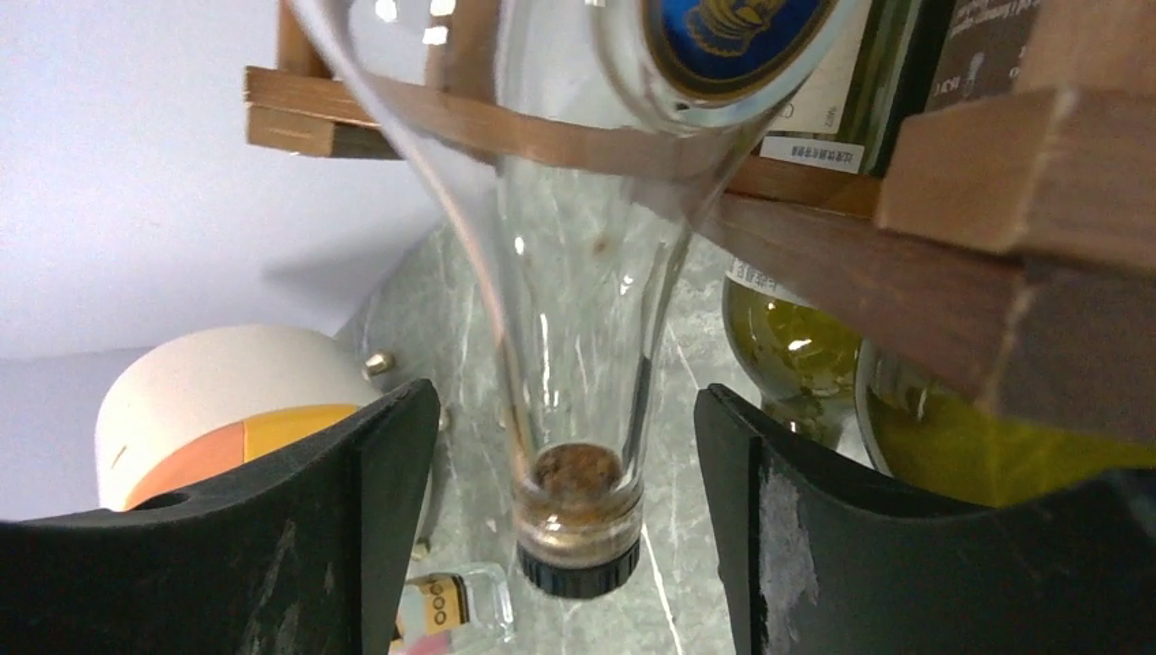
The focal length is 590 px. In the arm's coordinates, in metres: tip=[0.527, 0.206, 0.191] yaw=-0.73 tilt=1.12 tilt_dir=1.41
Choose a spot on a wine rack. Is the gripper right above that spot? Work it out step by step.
Wine rack: at (871, 261)
Where the gripper would land: (750, 376)
Gap right in the image ≈ 0.095 m
Gap up in the image ≈ 0.024 m
Image right, in the arm's axes = (cos(yaw), sin(yaw)) = (cos(-0.73), sin(-0.73)) = (0.745, -0.667)
Image up, in the arm's axes = (-sin(yaw), cos(yaw)) = (0.667, 0.745)
Move = gap right × image right + gap up × image up = 0.095 × (0.745, -0.667) + 0.024 × (0.667, 0.745) = (0.087, -0.045) m
New position = tip + move = (0.527, 0.206) + (0.087, -0.045) = (0.614, 0.161) m
Length of the move = √(0.087² + (-0.045)²) = 0.098 m
Lined up (within 0.02 m)? 0.098 ≥ 0.02, so no
